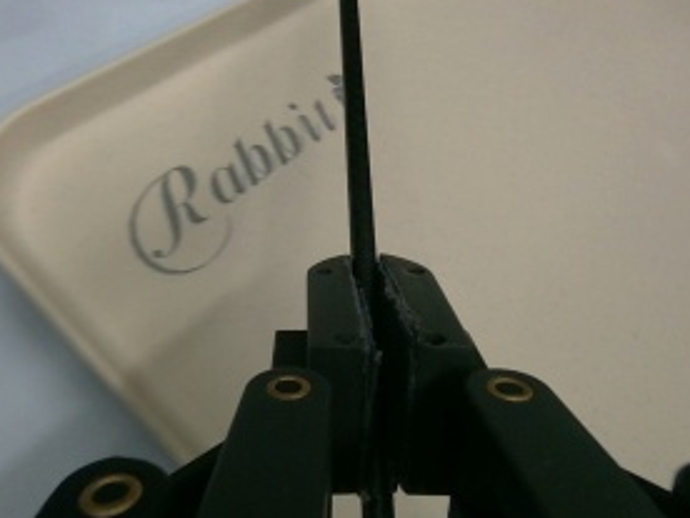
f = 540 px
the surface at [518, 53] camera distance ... 243mm
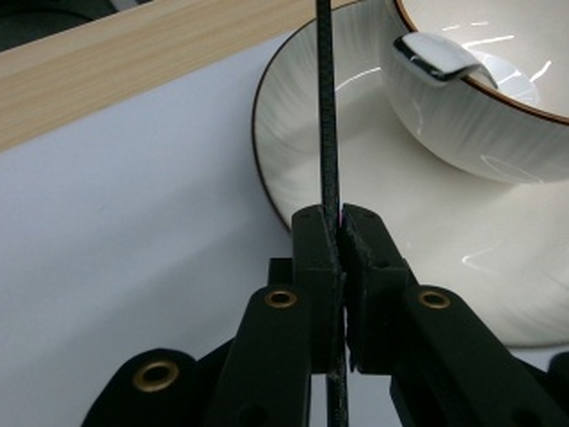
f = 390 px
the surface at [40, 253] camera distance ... 164mm
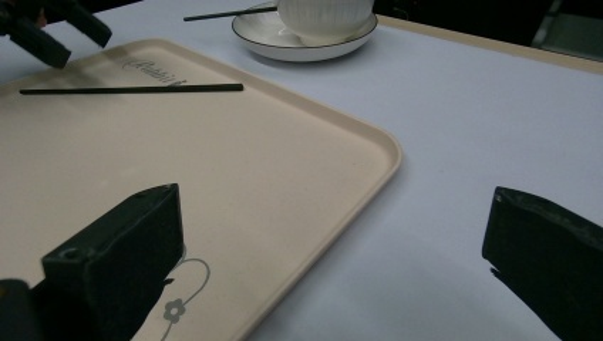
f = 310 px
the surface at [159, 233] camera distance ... 77mm
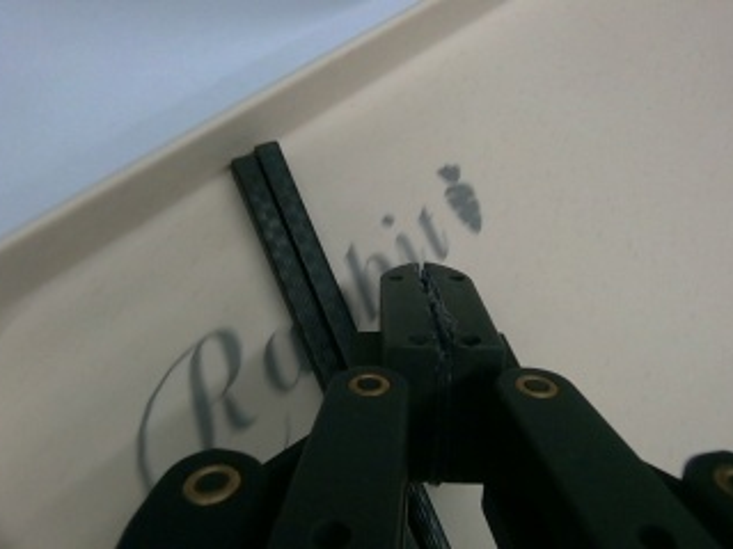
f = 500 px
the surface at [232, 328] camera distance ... 112mm
